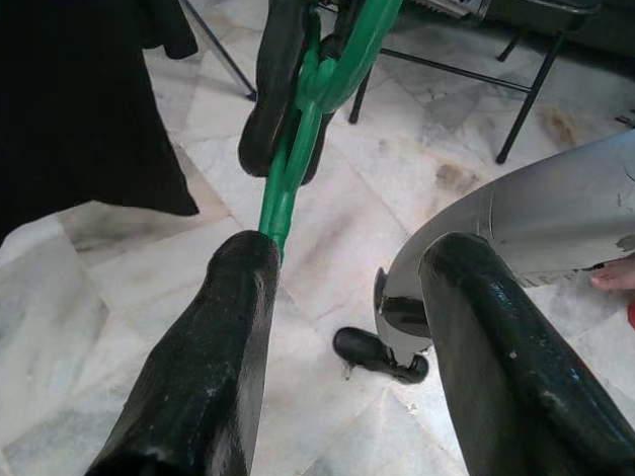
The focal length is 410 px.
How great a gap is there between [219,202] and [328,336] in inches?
14.84

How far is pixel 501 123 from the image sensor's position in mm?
1083

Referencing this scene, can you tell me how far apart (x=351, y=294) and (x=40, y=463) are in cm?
61.0

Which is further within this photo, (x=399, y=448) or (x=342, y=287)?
(x=342, y=287)

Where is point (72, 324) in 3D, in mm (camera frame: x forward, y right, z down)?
(772, -467, 165)

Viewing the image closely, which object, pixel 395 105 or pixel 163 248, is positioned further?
pixel 395 105

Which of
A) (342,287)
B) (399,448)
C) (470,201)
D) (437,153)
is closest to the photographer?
(470,201)

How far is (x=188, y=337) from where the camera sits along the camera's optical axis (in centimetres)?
6.2

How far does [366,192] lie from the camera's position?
0.934m

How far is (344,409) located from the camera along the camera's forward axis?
0.734m

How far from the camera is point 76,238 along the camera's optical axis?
0.850 m

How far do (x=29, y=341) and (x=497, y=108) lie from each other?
121.0 centimetres

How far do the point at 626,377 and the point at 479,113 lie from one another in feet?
2.334

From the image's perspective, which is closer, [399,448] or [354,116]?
[399,448]

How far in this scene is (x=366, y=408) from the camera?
2.416ft

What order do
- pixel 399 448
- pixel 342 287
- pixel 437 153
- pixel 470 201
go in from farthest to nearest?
pixel 437 153 > pixel 342 287 > pixel 399 448 > pixel 470 201

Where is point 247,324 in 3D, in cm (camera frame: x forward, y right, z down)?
(6.6, -1.1, 1.4)

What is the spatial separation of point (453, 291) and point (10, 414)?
2.884 ft

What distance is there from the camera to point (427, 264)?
0.332ft

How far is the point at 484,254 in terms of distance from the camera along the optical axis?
0.088 meters

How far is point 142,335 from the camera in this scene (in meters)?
0.771

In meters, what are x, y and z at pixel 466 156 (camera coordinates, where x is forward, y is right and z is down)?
(1.028, 0.376, -0.205)

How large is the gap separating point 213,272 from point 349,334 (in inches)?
28.27
